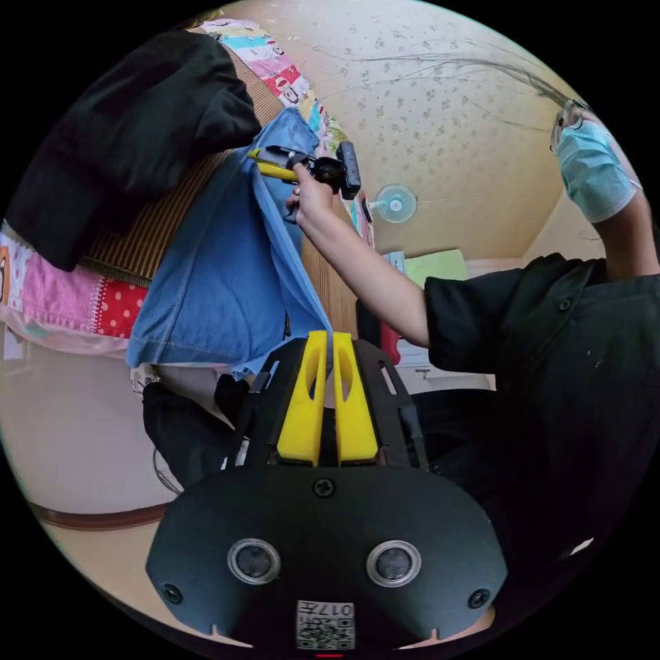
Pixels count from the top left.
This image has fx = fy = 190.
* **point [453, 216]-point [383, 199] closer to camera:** point [383, 199]
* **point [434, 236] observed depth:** 2.0 metres
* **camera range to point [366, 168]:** 1.2 metres
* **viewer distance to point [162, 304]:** 0.2 metres
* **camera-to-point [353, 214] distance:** 1.1 metres
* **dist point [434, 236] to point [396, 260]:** 0.6 metres
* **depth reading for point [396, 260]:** 2.3 metres
